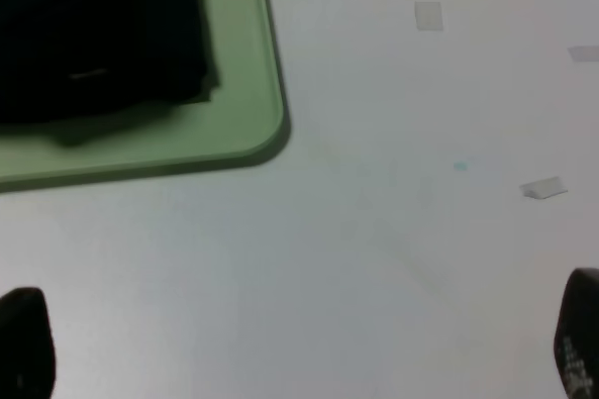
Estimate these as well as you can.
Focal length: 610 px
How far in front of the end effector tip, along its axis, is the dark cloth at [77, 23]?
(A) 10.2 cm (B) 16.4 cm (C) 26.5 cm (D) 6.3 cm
C
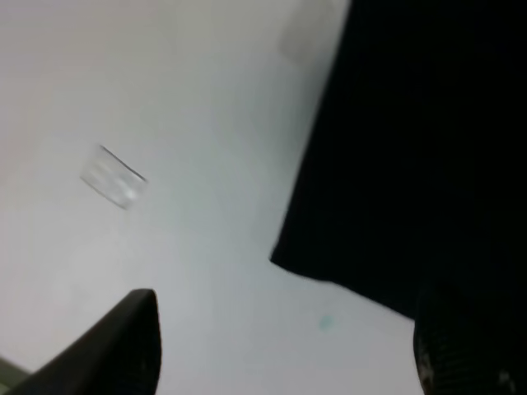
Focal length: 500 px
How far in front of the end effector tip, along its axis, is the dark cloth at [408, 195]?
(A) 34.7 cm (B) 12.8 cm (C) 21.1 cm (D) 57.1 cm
B
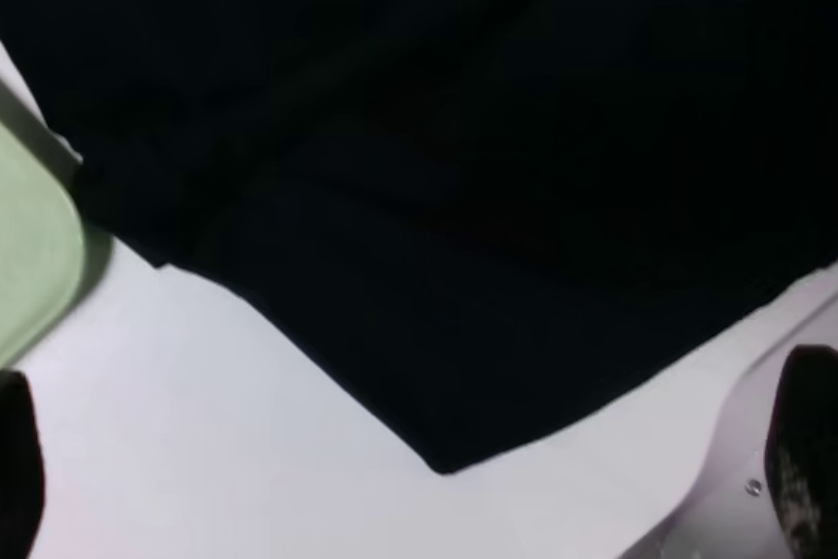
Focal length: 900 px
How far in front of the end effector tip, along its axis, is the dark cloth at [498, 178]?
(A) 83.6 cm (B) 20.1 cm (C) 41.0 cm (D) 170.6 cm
B
